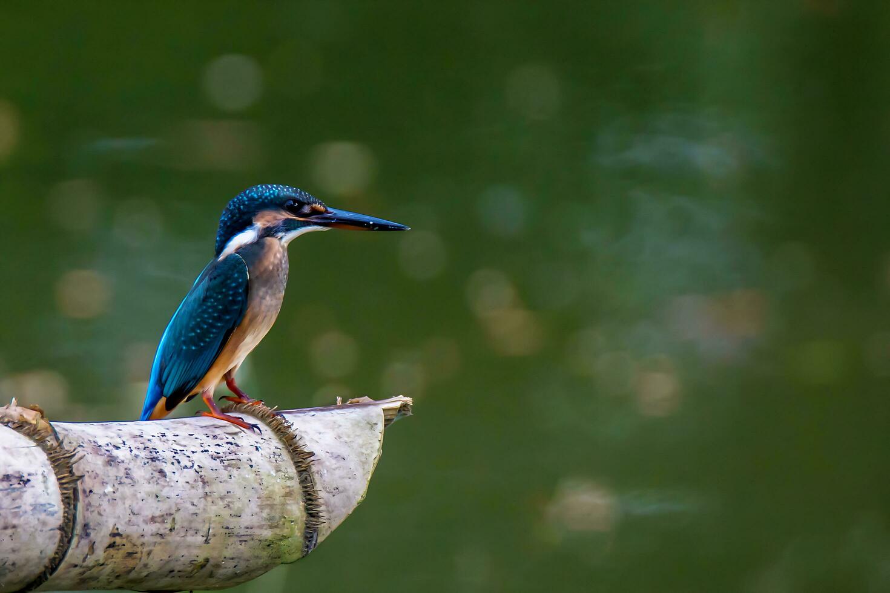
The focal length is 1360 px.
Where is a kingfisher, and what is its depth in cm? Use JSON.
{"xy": [238, 297], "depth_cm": 42.1}
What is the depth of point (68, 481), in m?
0.343
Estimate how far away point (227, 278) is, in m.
0.421
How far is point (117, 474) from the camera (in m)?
0.356
